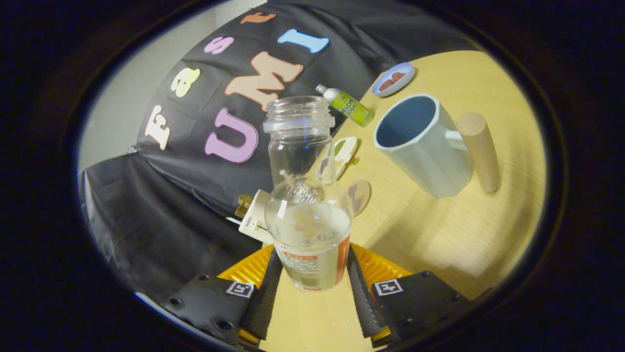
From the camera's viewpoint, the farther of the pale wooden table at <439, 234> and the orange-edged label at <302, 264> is the pale wooden table.
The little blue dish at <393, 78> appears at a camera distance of 37.1 cm.
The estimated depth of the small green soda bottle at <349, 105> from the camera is 37.7 cm.
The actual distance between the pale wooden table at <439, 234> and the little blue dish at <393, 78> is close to 53.2 cm.
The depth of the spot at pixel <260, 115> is 67.7 cm.
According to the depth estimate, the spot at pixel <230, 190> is 81.3 cm from the camera.
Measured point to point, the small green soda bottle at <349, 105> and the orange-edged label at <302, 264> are 42.1 cm apart.
